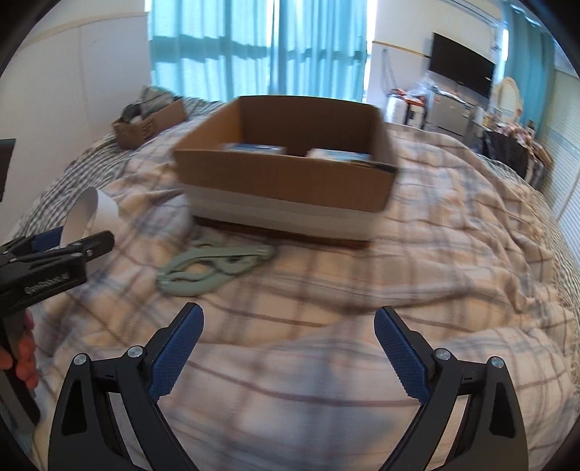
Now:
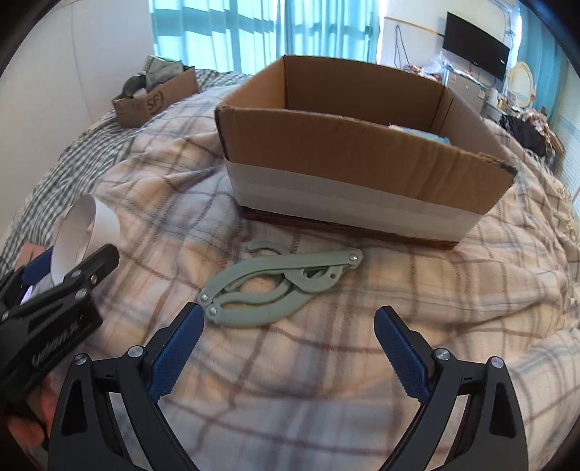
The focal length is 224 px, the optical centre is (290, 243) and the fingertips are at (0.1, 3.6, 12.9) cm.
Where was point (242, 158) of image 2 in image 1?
[193, 183]
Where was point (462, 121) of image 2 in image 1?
[378, 139]
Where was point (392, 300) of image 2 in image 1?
[286, 281]
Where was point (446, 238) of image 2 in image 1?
[352, 237]
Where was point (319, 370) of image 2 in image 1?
[226, 328]
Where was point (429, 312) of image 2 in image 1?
[318, 293]
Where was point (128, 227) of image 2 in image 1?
[119, 227]
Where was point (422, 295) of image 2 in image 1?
[315, 280]
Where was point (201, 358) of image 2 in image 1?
[151, 314]
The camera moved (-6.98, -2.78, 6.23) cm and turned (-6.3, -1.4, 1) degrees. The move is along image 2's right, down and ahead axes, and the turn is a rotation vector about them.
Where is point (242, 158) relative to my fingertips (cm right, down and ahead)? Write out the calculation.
In image 1: (193, 183)
Lens distortion: too large to triangulate
Depth by eye ≈ 14.1 cm
Right of the camera ≈ -3.2 cm
Down from the camera ≈ -5.7 cm
From the fingertips = (right, down, depth) - fingertips = (-3.2, -5.7, 14.1) - (0.1, 3.6, 12.9) = (-3.3, -9.3, 1.2) cm
Between the fingers? no
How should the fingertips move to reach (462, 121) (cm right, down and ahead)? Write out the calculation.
In image 1: (378, 139)
Lens distortion: too large to triangulate
Depth by eye ≈ 16.2 cm
Right of the camera ≈ 18.7 cm
Down from the camera ≈ -13.2 cm
From the fingertips = (right, down, depth) - fingertips = (18.7, -13.2, 16.2) - (0.1, 3.6, 12.9) = (18.6, -16.8, 3.3) cm
Between the fingers? no
